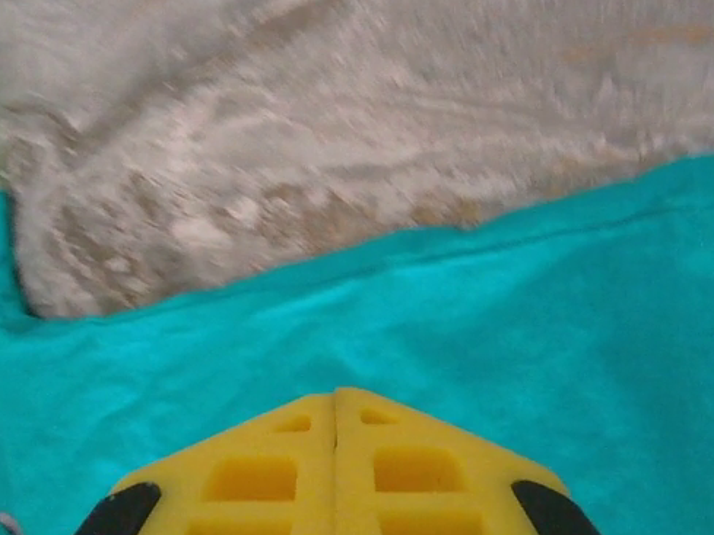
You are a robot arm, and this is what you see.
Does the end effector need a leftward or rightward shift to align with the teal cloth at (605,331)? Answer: right
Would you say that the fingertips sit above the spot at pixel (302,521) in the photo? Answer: yes
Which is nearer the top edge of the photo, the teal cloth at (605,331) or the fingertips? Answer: the teal cloth at (605,331)
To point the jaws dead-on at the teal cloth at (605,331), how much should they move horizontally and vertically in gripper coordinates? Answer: right 0.080 m, down 0.033 m
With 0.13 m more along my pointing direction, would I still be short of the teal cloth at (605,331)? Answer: no
